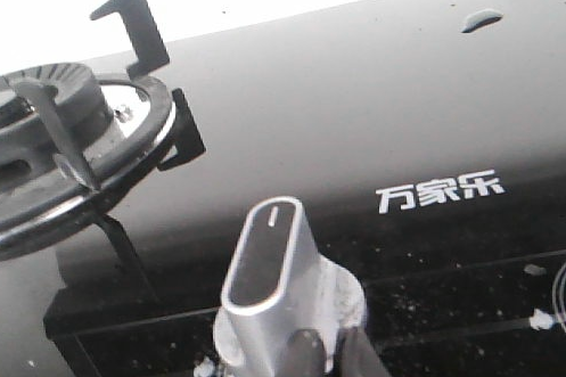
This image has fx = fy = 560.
The remaining forward travel before the fingers are even with the silver control knob at (283, 288) is 19 mm.
The left/right gap between the gripper fingers and the silver control knob at (283, 288) measures 11 mm to the left.
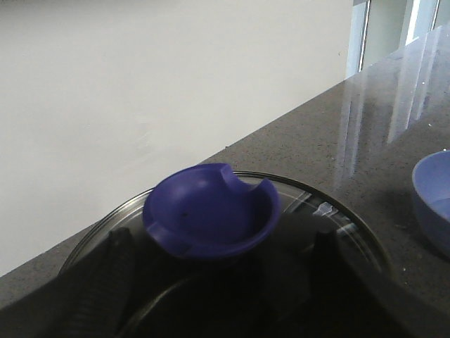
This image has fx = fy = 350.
The remaining forward travel before the fingers are even with the bowl at (432, 170) is 245 mm.
The left/right gap between the gripper fingers and the bowl at (432, 170) measures 225 mm to the right.
